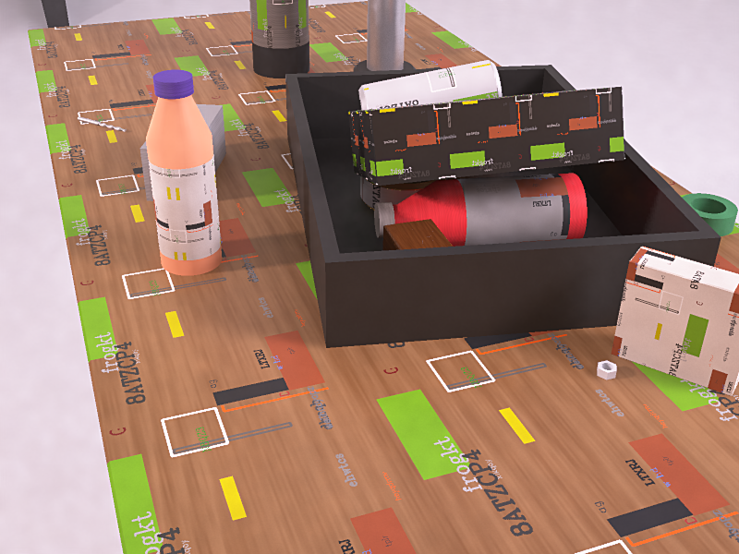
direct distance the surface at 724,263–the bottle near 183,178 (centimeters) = 47.2
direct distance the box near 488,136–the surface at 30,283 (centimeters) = 157.0
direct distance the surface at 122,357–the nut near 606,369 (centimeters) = 35.6
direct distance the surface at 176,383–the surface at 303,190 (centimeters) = 24.4
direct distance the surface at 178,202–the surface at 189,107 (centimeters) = 7.7
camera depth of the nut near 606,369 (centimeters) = 65.6
